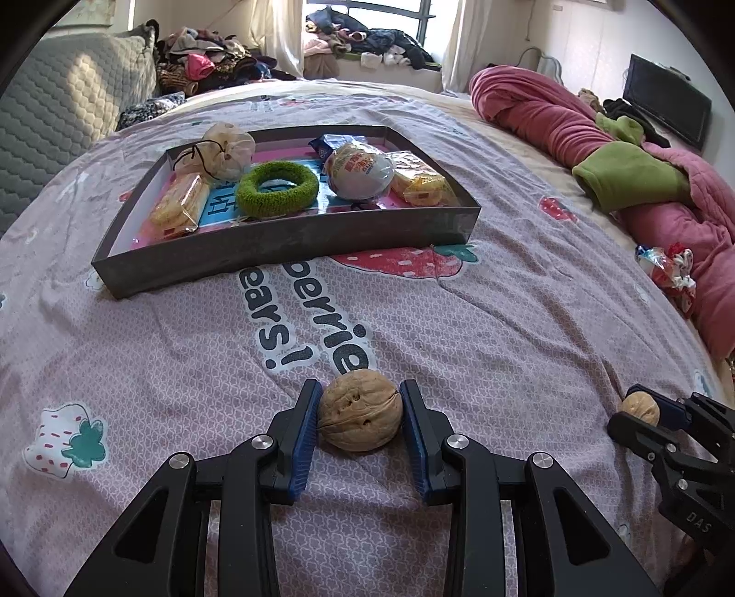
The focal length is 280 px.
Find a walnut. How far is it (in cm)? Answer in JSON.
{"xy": [361, 407], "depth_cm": 9.9}
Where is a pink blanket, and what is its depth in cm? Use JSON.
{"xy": [522, 100], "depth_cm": 55.3}
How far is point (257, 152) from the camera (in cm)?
29.9
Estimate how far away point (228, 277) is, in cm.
17.2
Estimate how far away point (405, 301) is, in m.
0.166
